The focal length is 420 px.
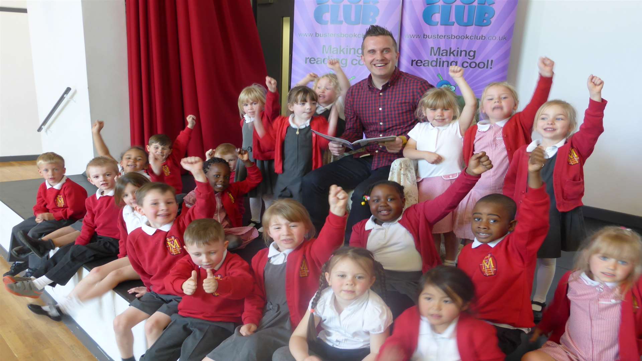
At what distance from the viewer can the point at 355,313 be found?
4.32 feet

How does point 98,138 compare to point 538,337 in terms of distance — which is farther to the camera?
point 98,138

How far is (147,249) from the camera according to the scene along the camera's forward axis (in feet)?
6.31

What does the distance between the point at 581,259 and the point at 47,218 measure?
290 centimetres

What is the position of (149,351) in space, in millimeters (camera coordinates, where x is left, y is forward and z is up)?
(651, 1610, -647)

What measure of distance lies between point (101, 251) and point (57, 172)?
30.9 inches

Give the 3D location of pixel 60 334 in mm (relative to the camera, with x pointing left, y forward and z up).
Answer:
(1379, 2244, -812)

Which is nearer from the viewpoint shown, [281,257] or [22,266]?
[281,257]

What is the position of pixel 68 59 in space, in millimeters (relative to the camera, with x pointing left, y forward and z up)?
(2394, 4020, 1144)

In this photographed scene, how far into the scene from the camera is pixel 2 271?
289cm

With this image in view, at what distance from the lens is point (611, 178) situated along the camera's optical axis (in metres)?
3.37

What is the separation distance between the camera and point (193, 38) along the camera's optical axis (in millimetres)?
4039

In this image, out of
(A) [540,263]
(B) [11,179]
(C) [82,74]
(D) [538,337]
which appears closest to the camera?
(D) [538,337]

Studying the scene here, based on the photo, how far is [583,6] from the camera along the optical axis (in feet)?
11.0

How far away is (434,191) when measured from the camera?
2086 mm

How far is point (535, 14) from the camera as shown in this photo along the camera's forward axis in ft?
11.8

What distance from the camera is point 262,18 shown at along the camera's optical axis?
16.6 ft

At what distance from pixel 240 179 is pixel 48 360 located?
4.82 ft

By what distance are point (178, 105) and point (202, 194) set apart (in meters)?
2.59

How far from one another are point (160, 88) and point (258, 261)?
285 cm

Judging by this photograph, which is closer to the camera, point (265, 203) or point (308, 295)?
point (308, 295)

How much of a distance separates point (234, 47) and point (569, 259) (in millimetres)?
3550

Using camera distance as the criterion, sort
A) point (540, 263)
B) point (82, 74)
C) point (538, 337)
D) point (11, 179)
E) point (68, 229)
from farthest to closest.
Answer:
point (11, 179) → point (82, 74) → point (68, 229) → point (540, 263) → point (538, 337)
